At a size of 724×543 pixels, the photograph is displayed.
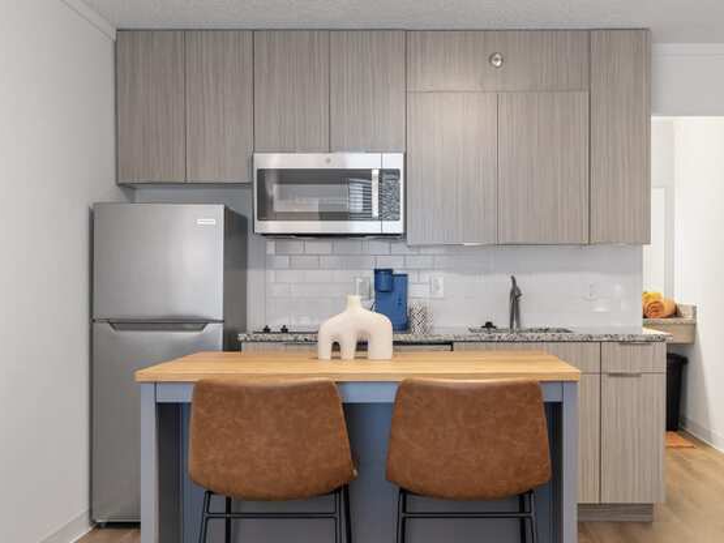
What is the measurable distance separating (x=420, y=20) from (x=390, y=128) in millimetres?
571

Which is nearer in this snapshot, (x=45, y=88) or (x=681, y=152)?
(x=45, y=88)

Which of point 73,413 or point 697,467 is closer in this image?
point 73,413

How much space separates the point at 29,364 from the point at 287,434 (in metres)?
1.54

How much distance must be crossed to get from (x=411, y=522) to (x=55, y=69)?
249 cm

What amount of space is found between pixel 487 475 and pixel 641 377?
1945 millimetres

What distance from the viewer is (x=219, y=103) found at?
4.33 m

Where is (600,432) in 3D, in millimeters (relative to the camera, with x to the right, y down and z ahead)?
(1183, 798, 4016)

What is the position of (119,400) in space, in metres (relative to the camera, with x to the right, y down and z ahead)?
(-1.17, 0.62, 3.94)

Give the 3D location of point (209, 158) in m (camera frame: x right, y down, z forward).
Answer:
(-0.81, -0.60, 4.35)

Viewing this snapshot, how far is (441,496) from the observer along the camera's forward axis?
2.39m

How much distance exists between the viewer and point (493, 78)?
431 cm

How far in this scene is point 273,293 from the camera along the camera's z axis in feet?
15.4

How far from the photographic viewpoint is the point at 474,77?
4317 millimetres

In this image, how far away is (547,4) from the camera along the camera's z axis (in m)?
3.89

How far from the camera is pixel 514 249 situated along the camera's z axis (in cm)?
462

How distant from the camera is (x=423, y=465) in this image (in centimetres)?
237

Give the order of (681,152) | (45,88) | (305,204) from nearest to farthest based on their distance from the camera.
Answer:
(45,88), (305,204), (681,152)

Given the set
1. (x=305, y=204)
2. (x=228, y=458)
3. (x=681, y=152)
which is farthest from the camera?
(x=681, y=152)

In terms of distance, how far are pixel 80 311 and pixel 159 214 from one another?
590 mm

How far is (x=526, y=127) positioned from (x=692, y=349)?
2.63 metres

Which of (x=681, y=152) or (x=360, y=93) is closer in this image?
(x=360, y=93)

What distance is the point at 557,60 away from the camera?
14.1 feet
